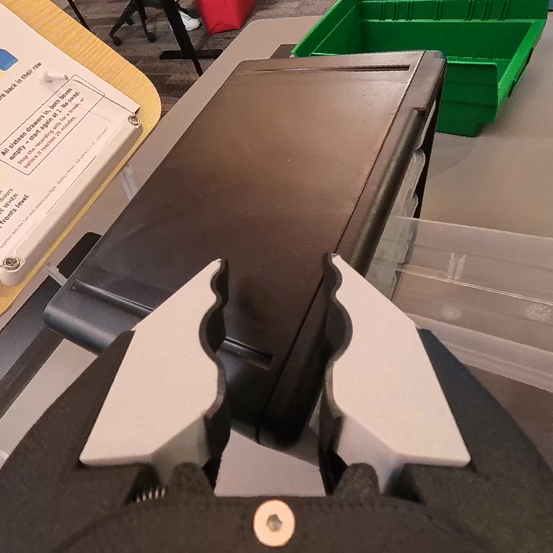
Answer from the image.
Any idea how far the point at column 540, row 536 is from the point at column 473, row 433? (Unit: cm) Approx. 1.8 centimeters
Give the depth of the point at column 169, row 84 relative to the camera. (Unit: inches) Approx. 92.3 inches
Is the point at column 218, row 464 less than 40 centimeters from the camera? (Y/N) Y
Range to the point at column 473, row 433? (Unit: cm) Approx. 6.4 centimeters
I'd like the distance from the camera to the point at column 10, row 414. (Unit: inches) Approx. 16.0 inches
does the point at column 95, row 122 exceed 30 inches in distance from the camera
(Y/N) N
